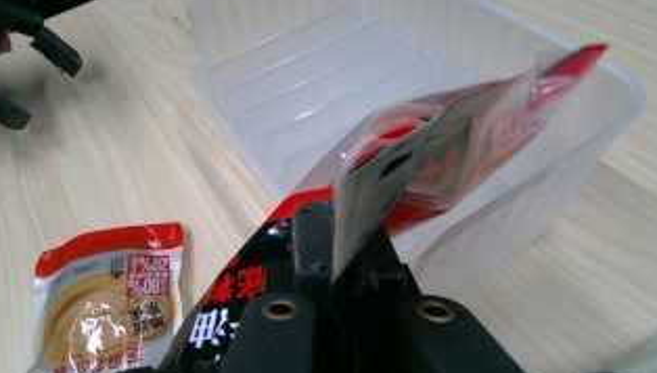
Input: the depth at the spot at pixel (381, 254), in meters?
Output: 0.08
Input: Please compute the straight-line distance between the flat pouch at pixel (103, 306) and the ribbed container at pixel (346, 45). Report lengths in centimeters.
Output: 22
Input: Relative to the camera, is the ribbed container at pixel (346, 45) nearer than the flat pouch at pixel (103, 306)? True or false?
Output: False.
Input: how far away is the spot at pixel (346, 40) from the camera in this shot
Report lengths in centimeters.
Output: 30
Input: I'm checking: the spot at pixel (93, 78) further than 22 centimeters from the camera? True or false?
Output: True.
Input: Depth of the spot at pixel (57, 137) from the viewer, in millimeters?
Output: 356
